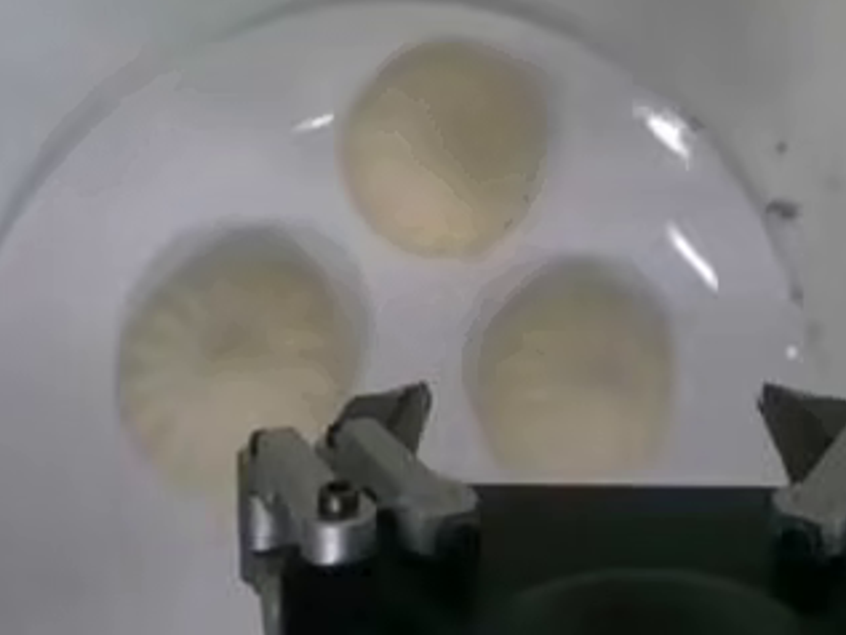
> What's the camera depth reading for the bun at (x=452, y=145)?
33.5 centimetres
> Let's figure out how wide the bun at (x=452, y=145) is.
7.6 centimetres
